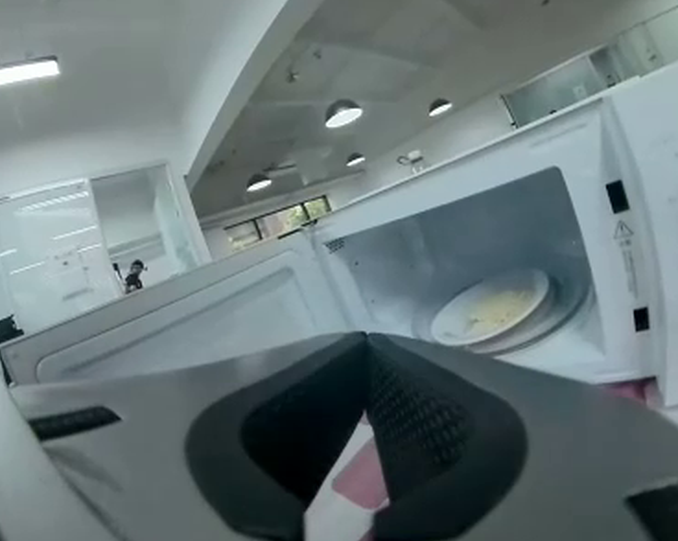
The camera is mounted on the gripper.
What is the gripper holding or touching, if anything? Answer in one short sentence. The gripper does not appear to be holding anything.
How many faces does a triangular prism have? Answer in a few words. Five faces
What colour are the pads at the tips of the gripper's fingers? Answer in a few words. Black or dark grey
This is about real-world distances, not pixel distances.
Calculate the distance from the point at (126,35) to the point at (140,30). 0.16 m
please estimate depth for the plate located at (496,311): 0.32 m
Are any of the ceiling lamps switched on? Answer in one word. Yes
